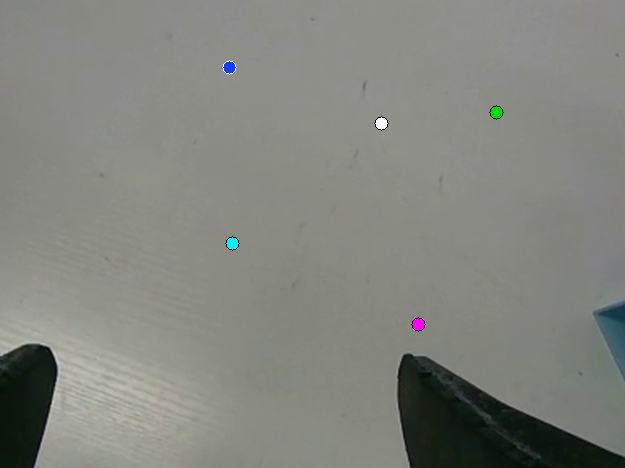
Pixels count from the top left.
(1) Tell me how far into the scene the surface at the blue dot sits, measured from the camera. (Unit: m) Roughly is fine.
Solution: 0.44 m
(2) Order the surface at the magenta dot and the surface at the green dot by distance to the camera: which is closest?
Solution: The surface at the magenta dot
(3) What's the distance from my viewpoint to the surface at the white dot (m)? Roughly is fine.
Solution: 0.46 m
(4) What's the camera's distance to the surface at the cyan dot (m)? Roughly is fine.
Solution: 0.40 m
